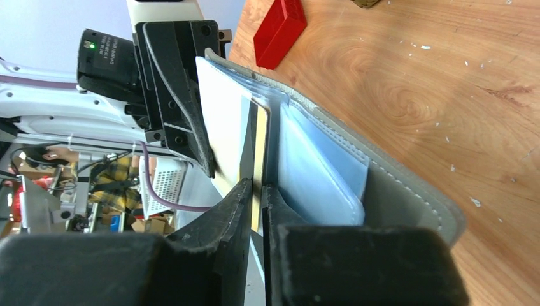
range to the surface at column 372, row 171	0.087 m
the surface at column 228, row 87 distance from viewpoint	0.138 m
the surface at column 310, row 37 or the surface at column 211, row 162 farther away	the surface at column 310, row 37
